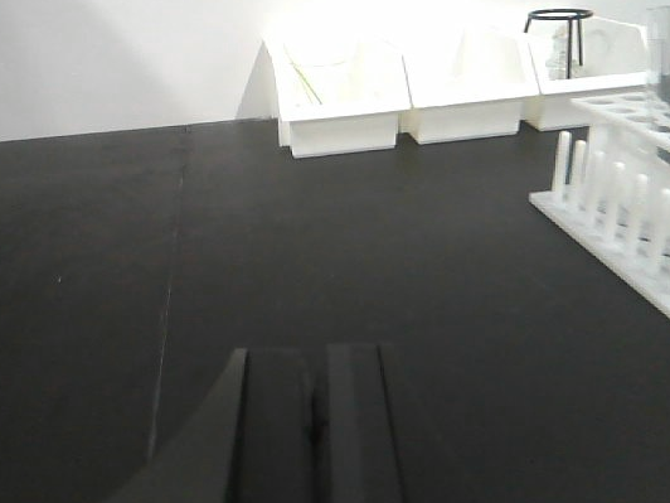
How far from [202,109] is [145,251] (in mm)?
419

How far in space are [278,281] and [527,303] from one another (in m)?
0.189

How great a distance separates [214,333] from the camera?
0.439 metres

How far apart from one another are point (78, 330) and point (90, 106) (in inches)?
21.24

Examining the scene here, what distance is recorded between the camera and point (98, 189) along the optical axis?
0.697m

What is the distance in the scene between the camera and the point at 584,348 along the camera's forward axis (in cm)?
40.8

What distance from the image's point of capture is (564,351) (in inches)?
16.00

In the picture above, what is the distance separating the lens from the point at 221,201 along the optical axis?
0.651 meters

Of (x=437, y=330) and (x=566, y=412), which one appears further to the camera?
(x=437, y=330)

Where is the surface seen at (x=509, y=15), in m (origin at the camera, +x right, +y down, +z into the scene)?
(0.262, -0.354, 0.939)

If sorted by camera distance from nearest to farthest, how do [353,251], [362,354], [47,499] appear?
[362,354], [47,499], [353,251]

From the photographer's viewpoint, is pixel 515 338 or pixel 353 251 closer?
pixel 515 338

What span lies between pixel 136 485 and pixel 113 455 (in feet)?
0.965

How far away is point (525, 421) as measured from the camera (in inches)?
13.90

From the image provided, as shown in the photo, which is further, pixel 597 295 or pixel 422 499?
pixel 597 295

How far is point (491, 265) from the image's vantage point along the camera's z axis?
507 millimetres

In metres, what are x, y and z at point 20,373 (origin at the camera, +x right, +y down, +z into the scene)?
(-0.209, 0.081, 0.409)

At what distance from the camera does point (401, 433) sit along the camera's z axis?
3.57 inches

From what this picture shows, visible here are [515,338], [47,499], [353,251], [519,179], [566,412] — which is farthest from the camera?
[519,179]

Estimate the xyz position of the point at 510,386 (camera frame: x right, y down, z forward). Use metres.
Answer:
(0.105, 0.081, 0.379)

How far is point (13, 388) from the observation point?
394 millimetres

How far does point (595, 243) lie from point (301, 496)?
487mm

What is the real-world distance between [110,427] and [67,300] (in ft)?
0.537
